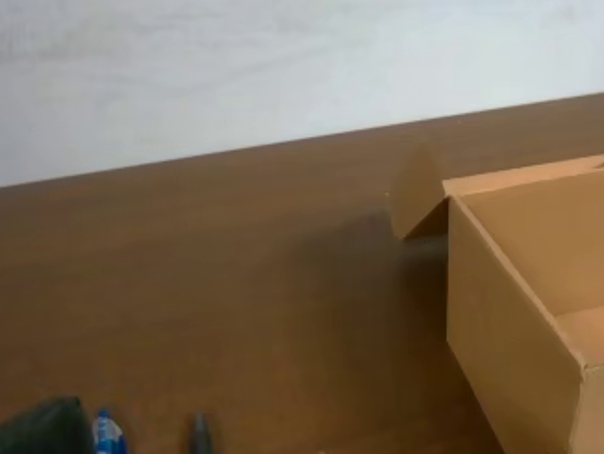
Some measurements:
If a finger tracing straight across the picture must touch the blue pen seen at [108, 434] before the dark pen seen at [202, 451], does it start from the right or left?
left
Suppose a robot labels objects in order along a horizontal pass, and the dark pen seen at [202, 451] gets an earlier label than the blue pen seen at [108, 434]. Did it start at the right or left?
right
